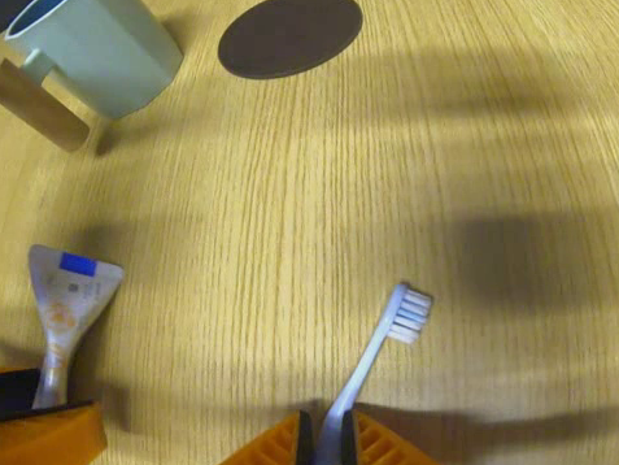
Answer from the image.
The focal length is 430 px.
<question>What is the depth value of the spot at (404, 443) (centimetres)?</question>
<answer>Around 11.3 cm.</answer>
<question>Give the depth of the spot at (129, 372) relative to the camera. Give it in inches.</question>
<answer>Around 6.9 in.</answer>
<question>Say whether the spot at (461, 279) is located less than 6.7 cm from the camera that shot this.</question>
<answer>No.</answer>
